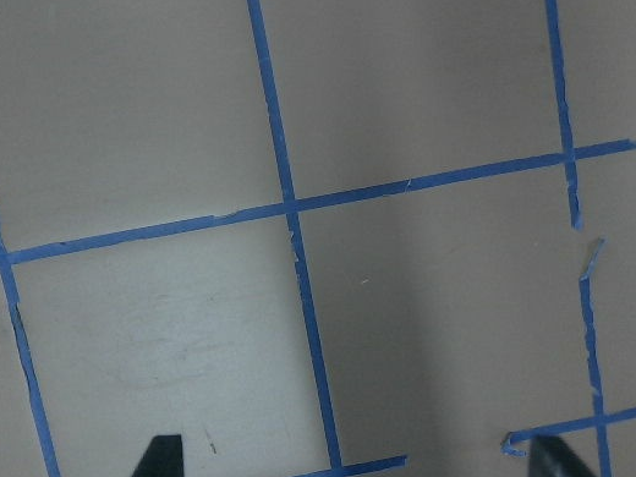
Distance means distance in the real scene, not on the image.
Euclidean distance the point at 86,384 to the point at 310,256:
22 centimeters
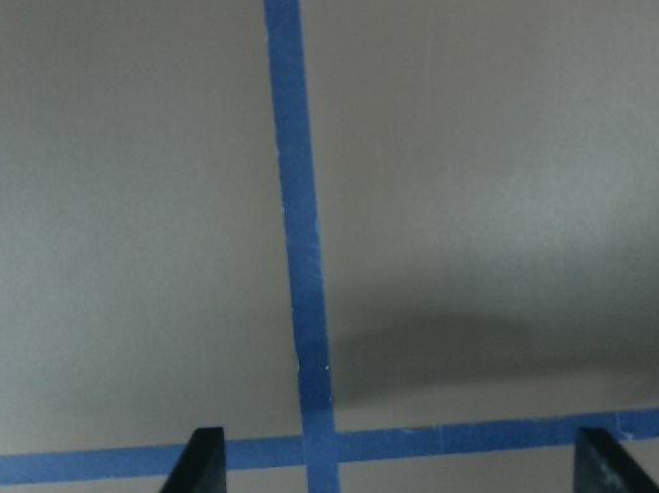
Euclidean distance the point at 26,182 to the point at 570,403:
18 centimeters
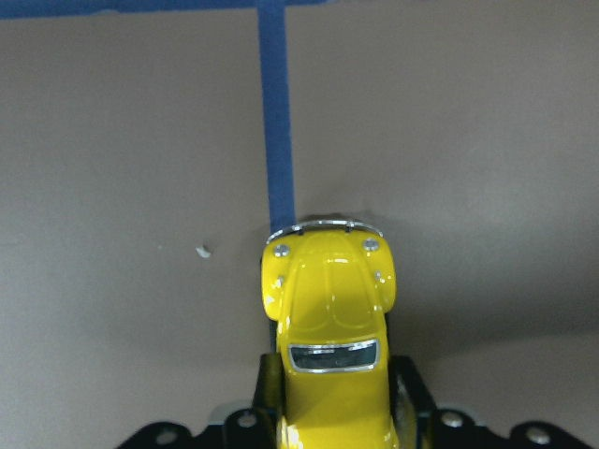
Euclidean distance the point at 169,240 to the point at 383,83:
10 centimeters
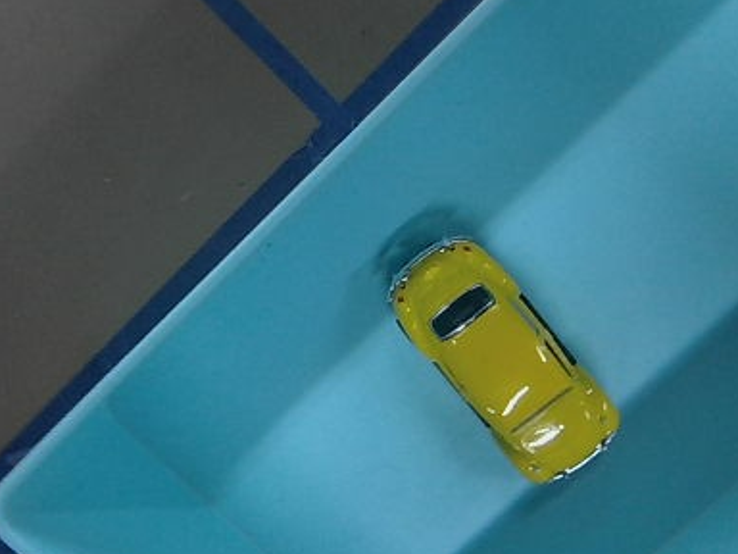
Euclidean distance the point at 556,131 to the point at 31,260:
22 centimeters
